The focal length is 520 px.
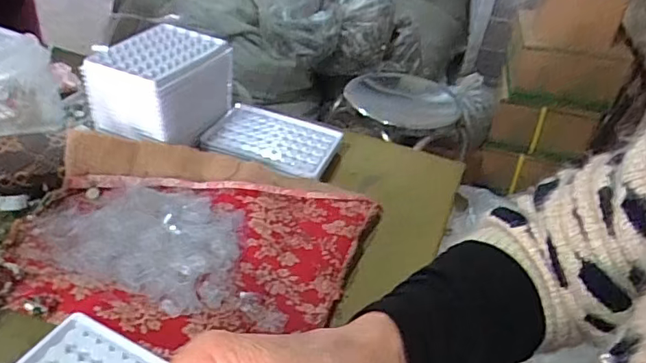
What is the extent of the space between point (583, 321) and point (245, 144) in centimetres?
34.5

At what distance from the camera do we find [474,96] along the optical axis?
1830mm

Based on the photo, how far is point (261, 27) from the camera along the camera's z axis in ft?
5.248

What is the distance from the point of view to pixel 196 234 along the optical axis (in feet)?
1.393

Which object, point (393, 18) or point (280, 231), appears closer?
point (280, 231)

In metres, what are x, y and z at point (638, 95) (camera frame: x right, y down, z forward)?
(0.976, -0.265, 1.747)

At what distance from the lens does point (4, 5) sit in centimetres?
100.1

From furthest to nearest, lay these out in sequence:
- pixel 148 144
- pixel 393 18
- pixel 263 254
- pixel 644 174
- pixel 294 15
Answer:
pixel 393 18 → pixel 294 15 → pixel 148 144 → pixel 263 254 → pixel 644 174

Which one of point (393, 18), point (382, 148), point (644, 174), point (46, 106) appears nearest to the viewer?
point (644, 174)

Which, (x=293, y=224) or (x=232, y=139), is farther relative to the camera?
(x=232, y=139)

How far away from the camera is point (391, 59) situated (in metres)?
1.679

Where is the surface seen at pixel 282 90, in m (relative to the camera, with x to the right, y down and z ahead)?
(-0.137, -0.295, 1.698)

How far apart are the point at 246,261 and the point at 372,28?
53.86 inches

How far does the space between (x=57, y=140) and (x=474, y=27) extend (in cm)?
244.4

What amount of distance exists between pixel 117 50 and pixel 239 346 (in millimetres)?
395

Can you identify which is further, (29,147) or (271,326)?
(29,147)

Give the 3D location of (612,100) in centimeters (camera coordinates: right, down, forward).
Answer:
(89.7, -25.1, 174.2)

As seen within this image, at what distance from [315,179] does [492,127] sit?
136.4cm

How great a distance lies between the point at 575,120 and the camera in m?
1.754

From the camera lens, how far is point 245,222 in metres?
0.445

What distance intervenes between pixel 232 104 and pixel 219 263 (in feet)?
0.798

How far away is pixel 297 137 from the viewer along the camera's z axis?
0.573m

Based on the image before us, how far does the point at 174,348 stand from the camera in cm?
34.3
